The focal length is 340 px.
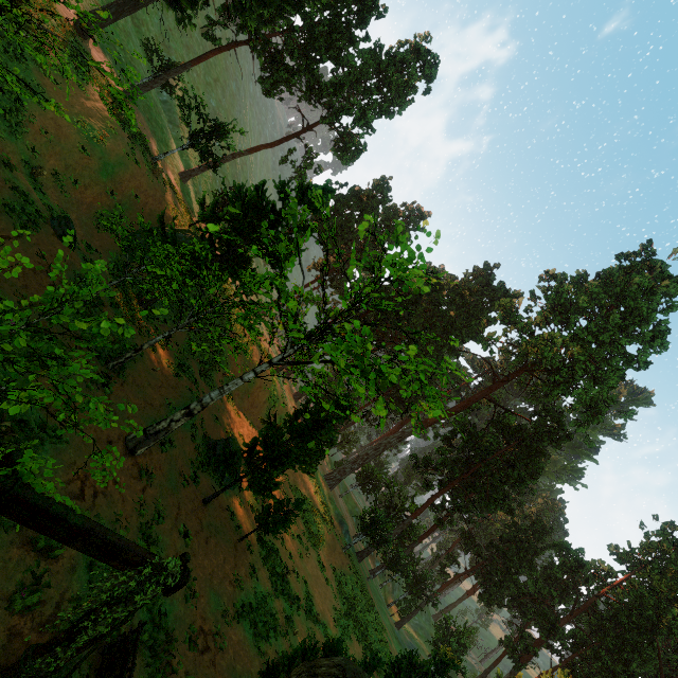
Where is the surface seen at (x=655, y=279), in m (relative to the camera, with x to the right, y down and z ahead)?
(41.36, -7.83, 44.34)

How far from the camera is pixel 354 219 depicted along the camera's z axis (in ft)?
142

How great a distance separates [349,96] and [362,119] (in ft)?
12.0

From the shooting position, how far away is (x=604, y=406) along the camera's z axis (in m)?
37.1

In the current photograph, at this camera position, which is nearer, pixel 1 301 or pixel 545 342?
pixel 1 301

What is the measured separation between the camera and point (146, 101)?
33312 mm

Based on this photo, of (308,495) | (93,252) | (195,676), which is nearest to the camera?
(195,676)

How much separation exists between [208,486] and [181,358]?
8705 millimetres

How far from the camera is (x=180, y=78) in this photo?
104 feet

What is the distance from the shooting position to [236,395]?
30.9m

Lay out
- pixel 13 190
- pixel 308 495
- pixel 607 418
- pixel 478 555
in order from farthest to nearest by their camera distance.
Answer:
pixel 607 418 → pixel 478 555 → pixel 308 495 → pixel 13 190

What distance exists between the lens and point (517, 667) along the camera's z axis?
123ft

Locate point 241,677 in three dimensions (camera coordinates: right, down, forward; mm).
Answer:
(-3381, 11677, 11695)

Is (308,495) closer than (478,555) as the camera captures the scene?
Yes

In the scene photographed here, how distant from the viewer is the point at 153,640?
371 inches

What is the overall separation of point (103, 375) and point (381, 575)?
5668 centimetres

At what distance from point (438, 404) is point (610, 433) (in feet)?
268

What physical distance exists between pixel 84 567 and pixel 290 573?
46.8 feet

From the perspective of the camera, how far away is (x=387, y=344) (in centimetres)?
5119

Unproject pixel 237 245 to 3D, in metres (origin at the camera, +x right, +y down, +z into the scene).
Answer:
(-6.45, -5.98, 21.61)

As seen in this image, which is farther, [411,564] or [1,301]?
[411,564]

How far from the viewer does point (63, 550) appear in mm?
7656

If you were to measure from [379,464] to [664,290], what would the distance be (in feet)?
169
